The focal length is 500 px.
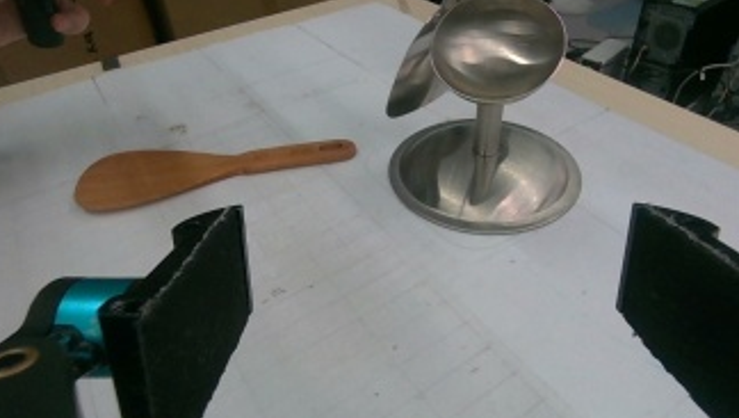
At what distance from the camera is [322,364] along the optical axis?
268 mm

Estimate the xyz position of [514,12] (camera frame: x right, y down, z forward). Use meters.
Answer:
(0.076, -0.103, 0.259)

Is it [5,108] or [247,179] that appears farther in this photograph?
[5,108]

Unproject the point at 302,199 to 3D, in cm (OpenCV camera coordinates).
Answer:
(-5.0, -0.7, 37.7)

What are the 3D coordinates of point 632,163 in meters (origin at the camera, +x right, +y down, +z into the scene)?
(0.208, -0.036, 0.385)

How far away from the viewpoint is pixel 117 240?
355 mm

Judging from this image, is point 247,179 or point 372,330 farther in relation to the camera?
point 247,179

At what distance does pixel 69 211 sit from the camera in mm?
384

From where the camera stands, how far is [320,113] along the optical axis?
18.60 inches

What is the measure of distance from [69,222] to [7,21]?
5.63 inches

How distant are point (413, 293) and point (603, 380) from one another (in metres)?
0.112

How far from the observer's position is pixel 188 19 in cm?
175.1

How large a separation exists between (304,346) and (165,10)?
68.28 inches

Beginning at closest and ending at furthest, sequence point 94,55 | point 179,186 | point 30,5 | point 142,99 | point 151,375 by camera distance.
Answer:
point 151,375
point 30,5
point 179,186
point 142,99
point 94,55

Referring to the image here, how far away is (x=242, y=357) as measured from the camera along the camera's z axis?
275 mm

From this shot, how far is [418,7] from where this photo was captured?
702 millimetres

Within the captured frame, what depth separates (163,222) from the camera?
1.202 ft

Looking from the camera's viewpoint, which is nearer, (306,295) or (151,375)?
(151,375)

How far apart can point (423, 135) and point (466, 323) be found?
0.613ft

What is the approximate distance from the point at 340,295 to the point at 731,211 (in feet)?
0.905

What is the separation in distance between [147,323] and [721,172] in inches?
16.91

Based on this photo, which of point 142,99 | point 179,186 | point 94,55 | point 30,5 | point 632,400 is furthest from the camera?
point 94,55

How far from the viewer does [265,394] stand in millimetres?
258
